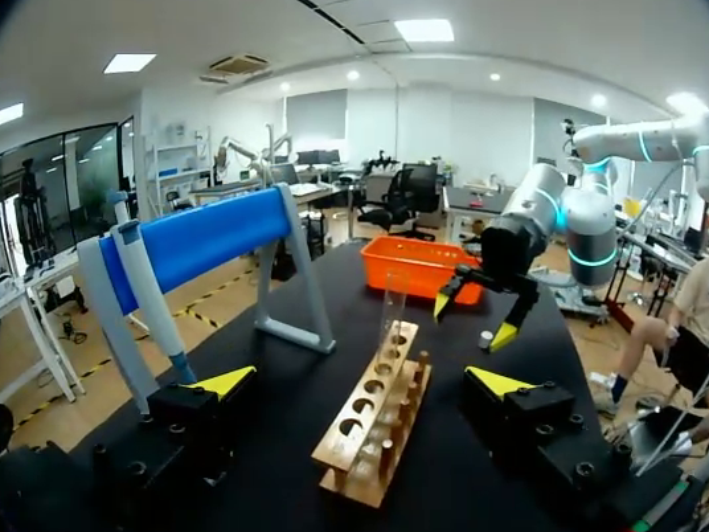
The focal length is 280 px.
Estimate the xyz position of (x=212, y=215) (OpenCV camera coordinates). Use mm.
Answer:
(-157, -56, 278)

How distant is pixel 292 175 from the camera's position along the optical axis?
2.476m

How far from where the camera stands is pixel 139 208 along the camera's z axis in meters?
3.660

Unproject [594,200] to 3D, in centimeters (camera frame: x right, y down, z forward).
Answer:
(39.8, -11.1, 33.1)

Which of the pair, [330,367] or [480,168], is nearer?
[330,367]

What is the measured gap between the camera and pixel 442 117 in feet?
14.543

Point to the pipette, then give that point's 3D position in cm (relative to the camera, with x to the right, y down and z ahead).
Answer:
(159,319), at (-16.2, 4.4, 18.9)

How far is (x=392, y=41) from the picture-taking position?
2674 mm

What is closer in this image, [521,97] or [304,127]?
[521,97]

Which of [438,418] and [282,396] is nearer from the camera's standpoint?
[438,418]

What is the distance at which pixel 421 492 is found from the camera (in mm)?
226

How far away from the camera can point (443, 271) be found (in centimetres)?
58.3

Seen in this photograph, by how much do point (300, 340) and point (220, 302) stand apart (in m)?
1.865

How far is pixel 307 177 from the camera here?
5.290 meters

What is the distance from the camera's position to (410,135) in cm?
481.4

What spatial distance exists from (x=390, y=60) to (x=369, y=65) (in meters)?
0.403

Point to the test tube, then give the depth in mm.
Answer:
[392, 312], 267 mm

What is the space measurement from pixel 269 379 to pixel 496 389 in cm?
39.0

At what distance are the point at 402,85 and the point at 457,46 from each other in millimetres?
2087

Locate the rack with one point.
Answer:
(378, 412)
